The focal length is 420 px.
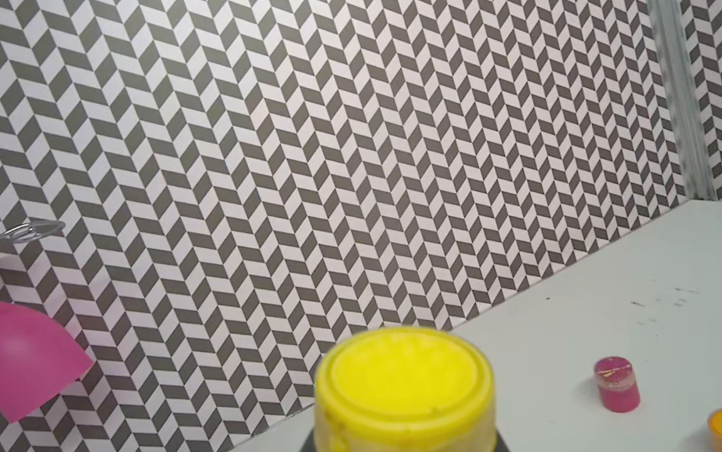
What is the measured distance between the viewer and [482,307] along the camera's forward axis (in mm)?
668

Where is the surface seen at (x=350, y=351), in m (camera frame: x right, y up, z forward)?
(-0.002, -0.022, 0.080)

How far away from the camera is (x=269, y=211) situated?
564mm

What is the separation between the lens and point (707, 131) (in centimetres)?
67.5

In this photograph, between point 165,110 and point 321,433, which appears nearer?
point 321,433

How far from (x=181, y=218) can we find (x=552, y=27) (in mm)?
605

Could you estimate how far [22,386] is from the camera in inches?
18.24

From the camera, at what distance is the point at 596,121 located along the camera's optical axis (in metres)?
0.675

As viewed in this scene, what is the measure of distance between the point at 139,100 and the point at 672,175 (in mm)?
854

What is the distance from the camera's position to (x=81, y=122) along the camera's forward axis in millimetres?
491

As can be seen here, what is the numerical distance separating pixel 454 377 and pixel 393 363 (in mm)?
11

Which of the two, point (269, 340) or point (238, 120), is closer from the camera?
point (238, 120)

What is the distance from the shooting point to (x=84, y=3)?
0.469 metres

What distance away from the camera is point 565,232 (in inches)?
27.08

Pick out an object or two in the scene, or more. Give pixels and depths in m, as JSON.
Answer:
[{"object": "lid", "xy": [402, 369], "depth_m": 0.076}]

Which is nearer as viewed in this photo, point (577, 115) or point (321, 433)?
point (321, 433)

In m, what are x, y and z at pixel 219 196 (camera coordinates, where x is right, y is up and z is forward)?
(-0.177, 0.035, 0.544)

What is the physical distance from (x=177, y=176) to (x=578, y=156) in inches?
23.88
